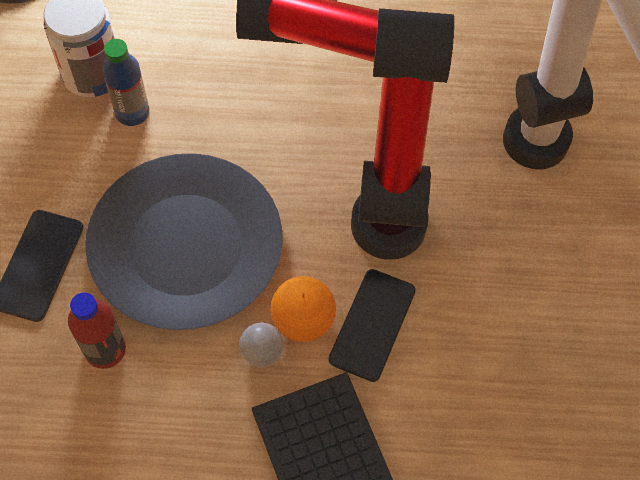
I'd like the distance from the camera to the surface at (531, 381). In m, please. No need to be exact.
Answer: 1.3
I'd like the distance from the camera to the jar located at (79, 43). In m, please. No need to be exact.
Answer: 1.4
I'd like the distance from the camera to the phone located at (38, 265). In m, please. No need to be exact.
Answer: 1.4
I'd like the distance from the camera to the surface at (164, 362). In m, please. No need to be exact.
Answer: 1.3
I'd like the distance from the camera to the plate located at (184, 241). In m, please. No need to be exact.
Answer: 1.4
I'd like the distance from the camera to the surface at (414, 148). In m, please. No need to be exact.
Answer: 1.3
